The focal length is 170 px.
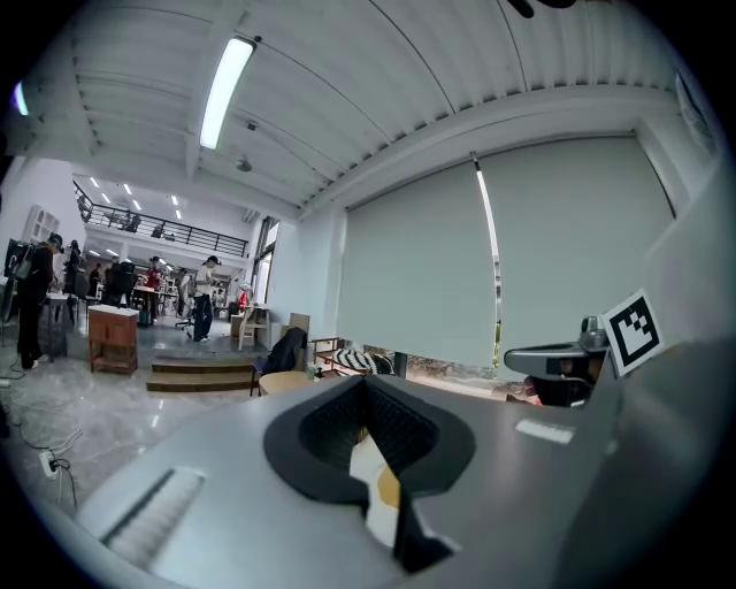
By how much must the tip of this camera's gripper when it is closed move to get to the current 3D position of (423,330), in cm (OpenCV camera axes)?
(49.8, 27.8, 129.6)

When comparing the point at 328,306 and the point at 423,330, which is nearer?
the point at 423,330

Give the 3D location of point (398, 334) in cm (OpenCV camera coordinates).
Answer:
(31.9, 39.6, 156.7)

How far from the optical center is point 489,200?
1131 mm

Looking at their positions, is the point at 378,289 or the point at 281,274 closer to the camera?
the point at 378,289

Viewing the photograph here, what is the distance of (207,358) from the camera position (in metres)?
1.84

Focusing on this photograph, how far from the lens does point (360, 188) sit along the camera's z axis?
6.611 feet

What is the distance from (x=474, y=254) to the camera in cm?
120.3

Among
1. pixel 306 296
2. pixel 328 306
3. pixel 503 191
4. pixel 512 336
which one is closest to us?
pixel 512 336

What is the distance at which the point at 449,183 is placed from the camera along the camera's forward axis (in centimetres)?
139.1

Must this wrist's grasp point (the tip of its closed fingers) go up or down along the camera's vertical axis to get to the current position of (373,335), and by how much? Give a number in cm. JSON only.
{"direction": "down", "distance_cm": 40.0}

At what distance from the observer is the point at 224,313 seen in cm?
475.3

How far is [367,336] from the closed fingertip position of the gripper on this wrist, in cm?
175.3

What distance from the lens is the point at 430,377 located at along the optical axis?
1539 mm

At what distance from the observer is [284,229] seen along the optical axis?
3472 mm

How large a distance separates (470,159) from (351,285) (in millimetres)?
1862

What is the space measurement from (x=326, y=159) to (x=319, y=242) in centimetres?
110.3

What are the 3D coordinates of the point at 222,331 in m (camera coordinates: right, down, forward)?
(-3.206, 0.910, 3.225)

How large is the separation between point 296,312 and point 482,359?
2.43 metres

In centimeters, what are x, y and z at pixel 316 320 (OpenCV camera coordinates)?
(-60.5, 36.6, 214.8)

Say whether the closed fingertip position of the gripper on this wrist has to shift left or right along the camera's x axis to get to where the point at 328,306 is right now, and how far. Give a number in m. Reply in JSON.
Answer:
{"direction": "left", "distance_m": 0.453}

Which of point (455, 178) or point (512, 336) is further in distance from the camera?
point (455, 178)

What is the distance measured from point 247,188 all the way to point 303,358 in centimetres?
275.2

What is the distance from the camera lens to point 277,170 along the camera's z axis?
1926mm

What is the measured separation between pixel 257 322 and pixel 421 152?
3.46m

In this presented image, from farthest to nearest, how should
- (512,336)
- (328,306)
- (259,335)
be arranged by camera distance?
(259,335)
(328,306)
(512,336)

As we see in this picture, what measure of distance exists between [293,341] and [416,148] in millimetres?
2369
